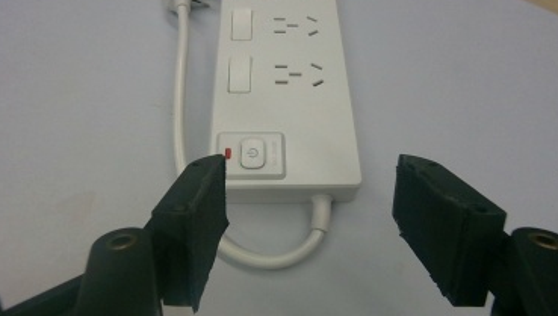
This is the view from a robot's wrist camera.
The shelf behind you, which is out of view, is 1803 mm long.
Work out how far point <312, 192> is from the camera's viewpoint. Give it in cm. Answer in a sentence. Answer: The distance from the camera to point <312, 192> comes out to 18.3 cm.
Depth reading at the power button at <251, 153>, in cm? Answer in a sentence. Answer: Looking through the camera, the power button at <251, 153> is about 18.2 cm away.
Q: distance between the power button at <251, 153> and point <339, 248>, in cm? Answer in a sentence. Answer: Between the power button at <251, 153> and point <339, 248>, the distance is 7.3 cm.
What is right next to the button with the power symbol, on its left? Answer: A small red light.
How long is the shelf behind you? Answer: 1803 mm
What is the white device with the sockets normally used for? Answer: It is used to supply electricity to several plugged-in devices at once.
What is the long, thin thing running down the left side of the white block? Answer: It is a white power cable.
